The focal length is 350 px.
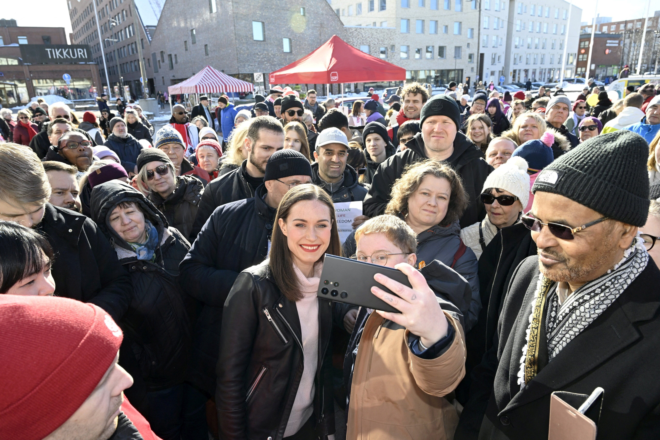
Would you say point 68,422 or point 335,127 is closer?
point 68,422

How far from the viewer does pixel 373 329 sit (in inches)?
65.4

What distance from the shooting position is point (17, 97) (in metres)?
40.6

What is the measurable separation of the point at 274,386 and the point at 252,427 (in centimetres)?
26

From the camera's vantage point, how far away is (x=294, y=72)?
9133 millimetres

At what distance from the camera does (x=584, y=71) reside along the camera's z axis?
65.0 metres

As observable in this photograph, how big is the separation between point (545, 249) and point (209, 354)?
2116 millimetres

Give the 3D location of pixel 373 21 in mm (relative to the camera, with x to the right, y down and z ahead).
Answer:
(5360, -24548, 43844)

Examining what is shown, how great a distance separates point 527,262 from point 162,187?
305 centimetres

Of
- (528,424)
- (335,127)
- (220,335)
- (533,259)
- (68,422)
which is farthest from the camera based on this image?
(335,127)

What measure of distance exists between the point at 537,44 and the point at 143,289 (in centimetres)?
6971

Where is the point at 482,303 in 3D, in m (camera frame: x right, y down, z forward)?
(0.98, 0.54, 2.28)

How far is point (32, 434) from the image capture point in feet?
2.83

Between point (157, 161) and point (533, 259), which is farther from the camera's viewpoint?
point (157, 161)

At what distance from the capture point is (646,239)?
173cm

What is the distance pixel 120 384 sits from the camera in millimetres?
1021

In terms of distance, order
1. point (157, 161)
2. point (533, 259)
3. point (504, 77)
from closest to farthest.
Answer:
point (533, 259), point (157, 161), point (504, 77)

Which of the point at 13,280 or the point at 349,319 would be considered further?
the point at 349,319

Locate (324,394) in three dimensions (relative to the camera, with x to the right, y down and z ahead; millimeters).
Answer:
(-34, 1031, 2092)

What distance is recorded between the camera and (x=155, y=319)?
91.6 inches

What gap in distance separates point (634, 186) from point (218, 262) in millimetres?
2280

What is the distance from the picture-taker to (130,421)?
1180mm

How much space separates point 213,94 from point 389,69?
21.9 meters
